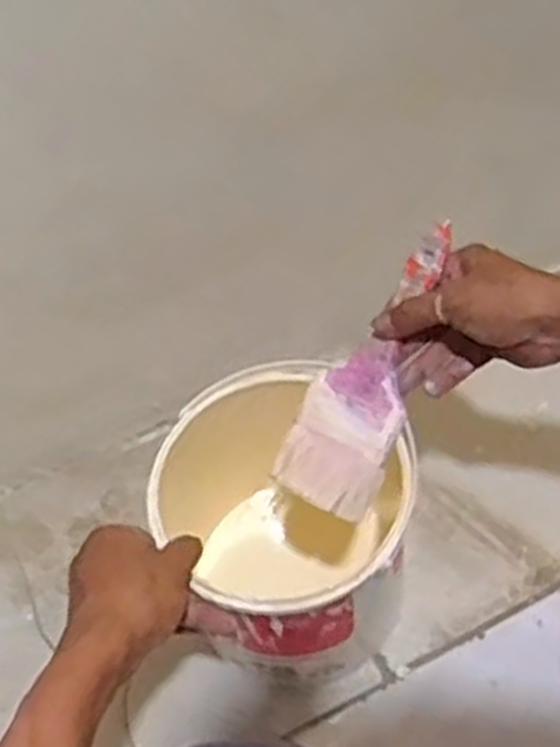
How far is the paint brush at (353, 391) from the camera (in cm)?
61.8
